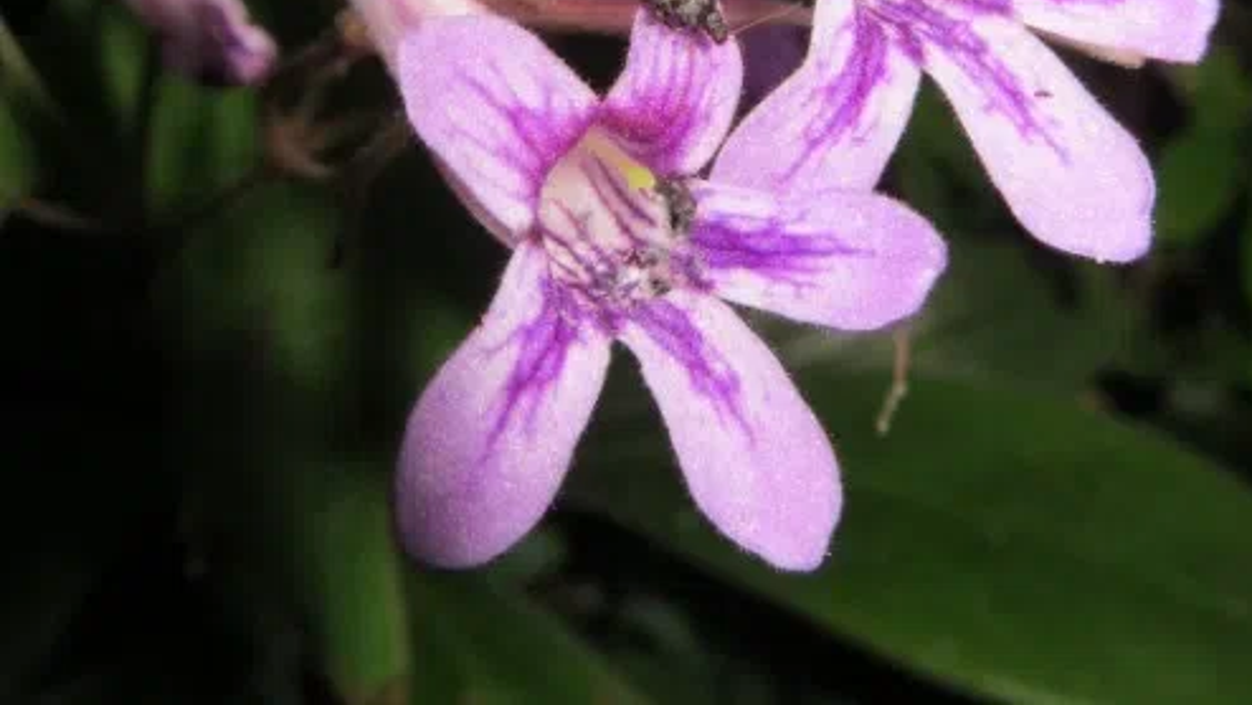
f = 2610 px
Question: need distance the flower with purple veins located at 632,287 to the dark fly on petal located at 683,1
Answer in millimetres.
Answer: 13 mm

Question: I need to know: is the dark fly on petal located at 683,1 over 200 mm from the camera?
Answer: No

Question: For point 89,54 and point 860,62, whose distance to the camera is larger?
Answer: Point 89,54

Question: Roughly how far is point 508,394 from point 885,495 in the actual scene? Answer in millimetres.
Answer: 59 mm

